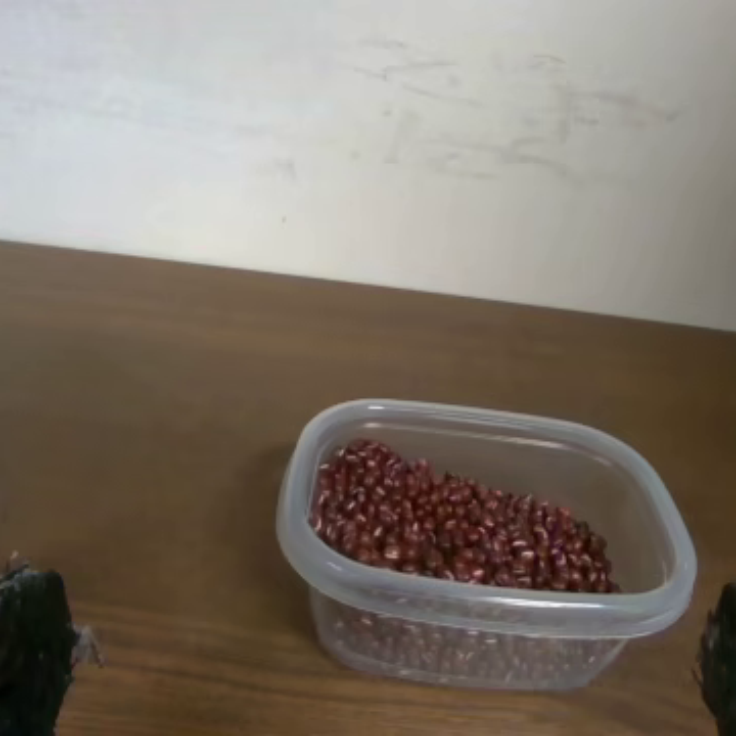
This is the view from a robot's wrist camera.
**how wide the container at <409, 626> is? Reply in plain English.**
I'd say 15.2 centimeters.

**Can you tell how far the container at <409, 626> is from the camera? Reply in plain English.**
That's 23.9 centimeters.

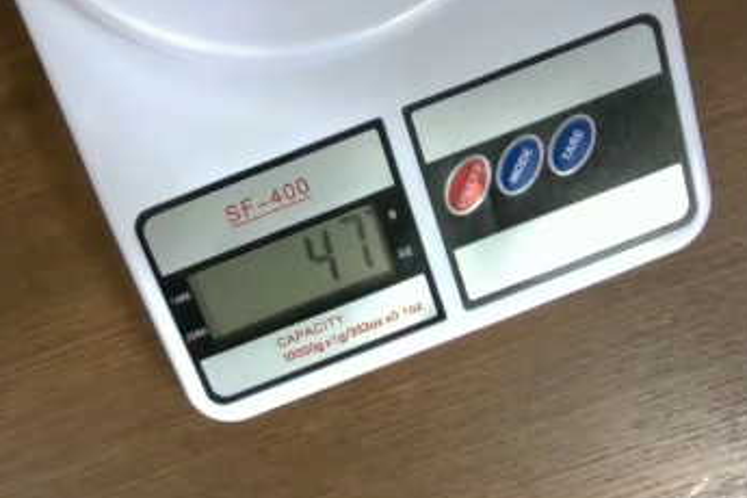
**how wide the display at <328, 258> is? Reply in plain English.**
I'd say 1.8 centimeters.

**Can you tell how far the white scale at <386, 133> is from the camera? Reply in plain English.**
That's 17.8 centimeters.

